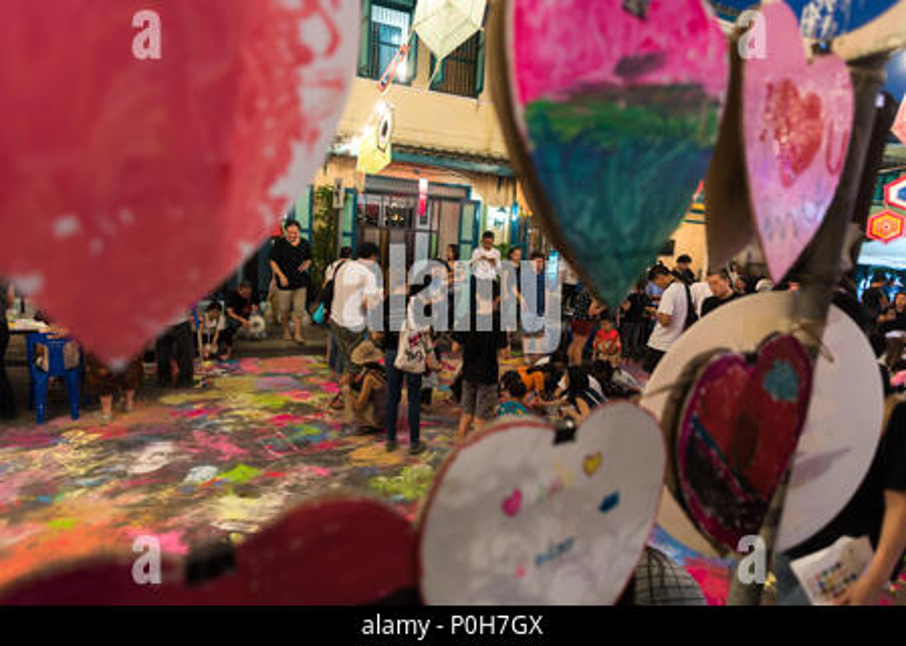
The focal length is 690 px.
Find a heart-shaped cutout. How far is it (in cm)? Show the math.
Pixel: (549, 517)
Edge pixels: (422, 568), (664, 457)
Apparent size = √((664 − 422)² + (568 − 457)²) = 266 px
True size ≈ 22.9 cm
Distance = focal length × true size ÷ apparent size = 690 × 22.9 ÷ 266 = 59.4 cm
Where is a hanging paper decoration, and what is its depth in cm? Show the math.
Pixel: (824, 424)
Edge pixels: (715, 311), (848, 499)
Apparent size = √((848 − 715)² + (499 − 311)²) = 230 px
True size ≈ 25.0 cm
Distance = focal length × true size ÷ apparent size = 690 × 25.0 ÷ 230 = 75.0 cm
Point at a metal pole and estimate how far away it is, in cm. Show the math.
Pixel: (824, 277)
Edge pixels: (747, 604), (876, 59)
Apparent size = √((876 − 747)² + (604 − 59)²) = 560 px
True size ≈ 59.3 cm
Distance = focal length × true size ÷ apparent size = 690 × 59.3 ÷ 560 = 73.1 cm
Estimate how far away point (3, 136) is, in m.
0.44
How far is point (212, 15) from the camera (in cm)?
47.0
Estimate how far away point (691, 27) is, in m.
0.59
